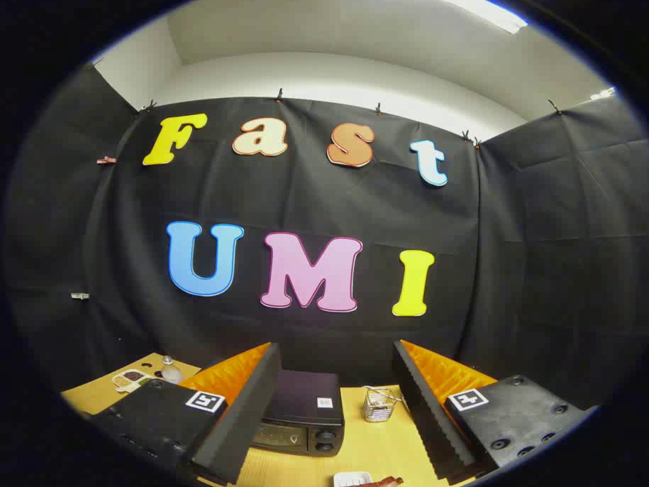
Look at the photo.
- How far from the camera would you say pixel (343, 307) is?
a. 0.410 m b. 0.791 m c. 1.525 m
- b
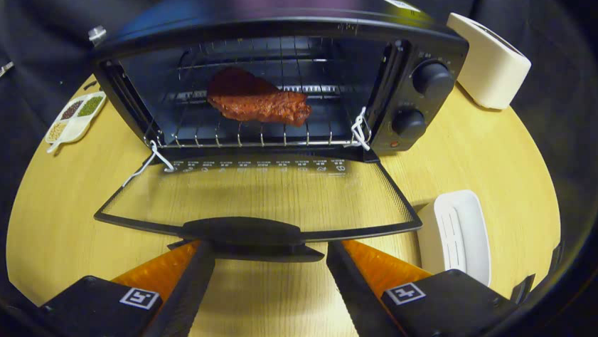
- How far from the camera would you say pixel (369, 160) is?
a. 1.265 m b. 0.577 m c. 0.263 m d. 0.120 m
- c
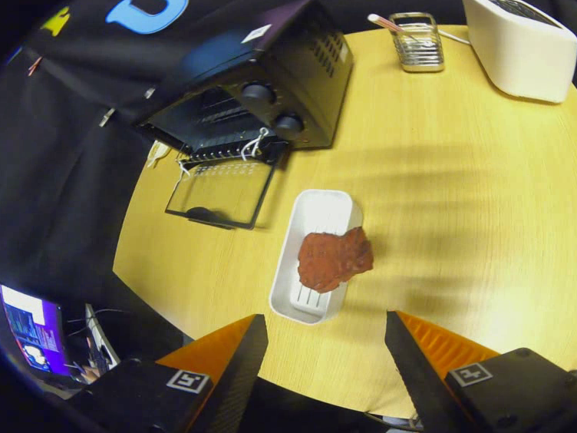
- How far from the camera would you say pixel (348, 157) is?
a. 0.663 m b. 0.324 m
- b
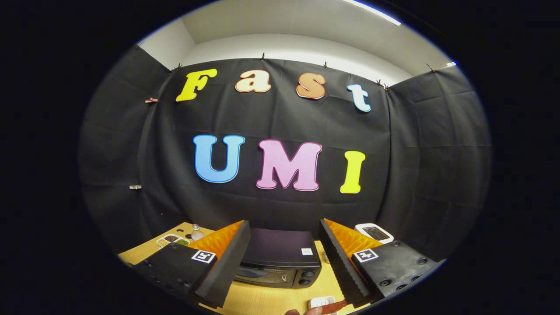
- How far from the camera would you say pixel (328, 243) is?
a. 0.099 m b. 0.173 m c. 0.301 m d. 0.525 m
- a
